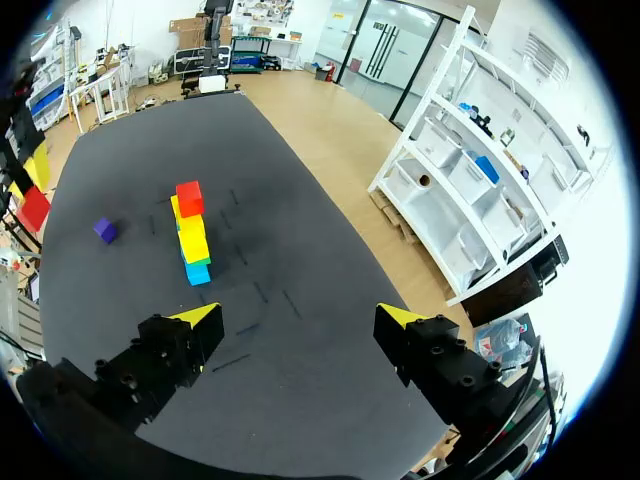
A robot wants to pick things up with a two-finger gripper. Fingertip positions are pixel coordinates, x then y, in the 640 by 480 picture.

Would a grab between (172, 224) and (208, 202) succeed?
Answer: Yes

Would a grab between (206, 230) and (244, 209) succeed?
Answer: No

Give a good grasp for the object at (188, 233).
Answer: [[163, 222], [219, 211]]

